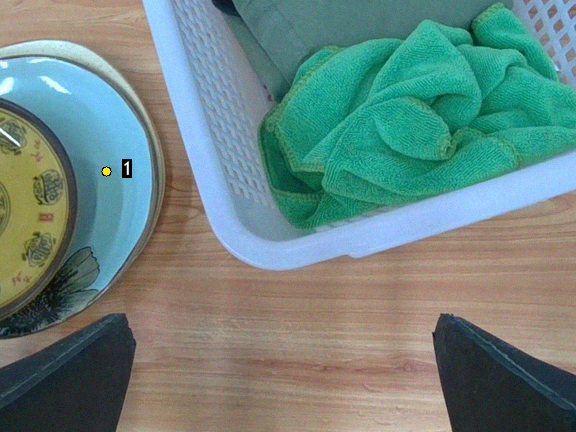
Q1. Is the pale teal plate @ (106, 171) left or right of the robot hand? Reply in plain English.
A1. To grasp the pale teal plate @ (106, 171), the jaws have to slide left.

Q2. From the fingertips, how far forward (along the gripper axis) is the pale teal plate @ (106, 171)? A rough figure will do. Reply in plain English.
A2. For the fingertips to be even with the pale teal plate @ (106, 171), the arm must advance 19 centimeters.

